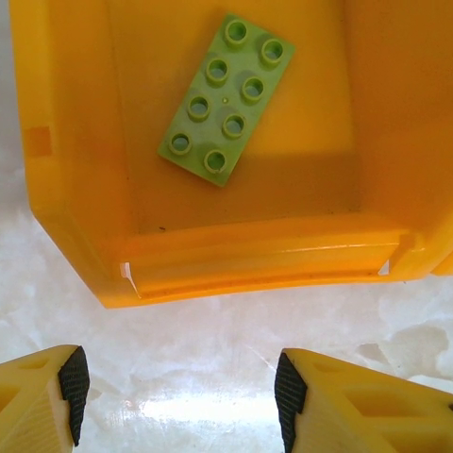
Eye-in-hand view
the lime brick seen at [226, 99] lateral displacement from the jaws (centimetres) = 1.8 to the right
approach-axis distance from the jaw tips to the lime brick seen at [226, 99] (centimetres) = 8.9
Up/down (gripper camera) from the gripper axis to the lime brick seen at [226, 99] = up
